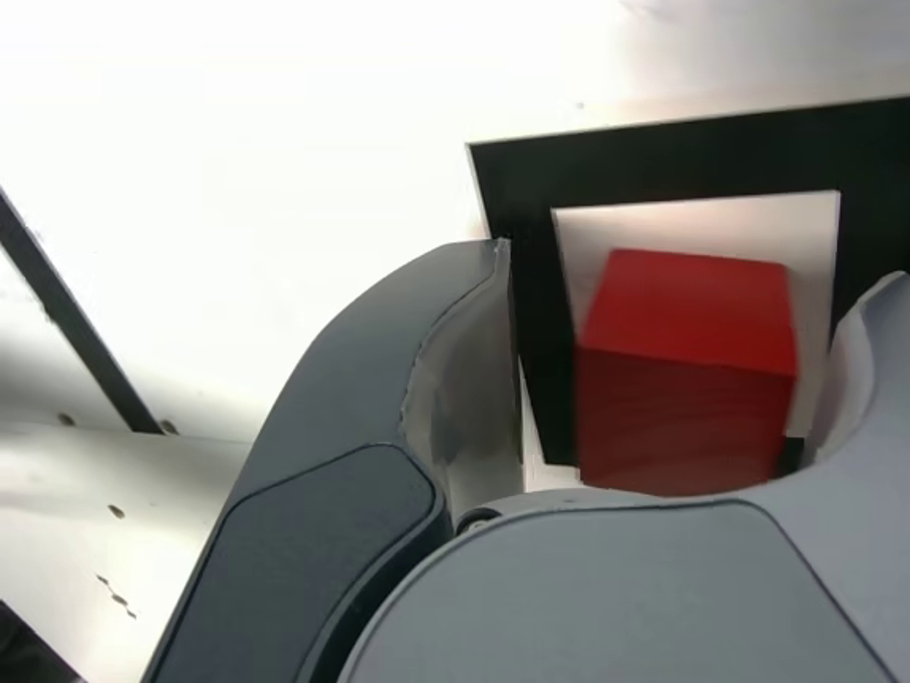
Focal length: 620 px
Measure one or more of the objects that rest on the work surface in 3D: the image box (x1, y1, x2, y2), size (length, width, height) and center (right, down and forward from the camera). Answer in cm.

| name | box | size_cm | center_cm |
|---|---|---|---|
| red cube | [575, 250, 797, 496] | [4.0, 3.8, 4.1] | [5.0, 0.6, 13.5] |

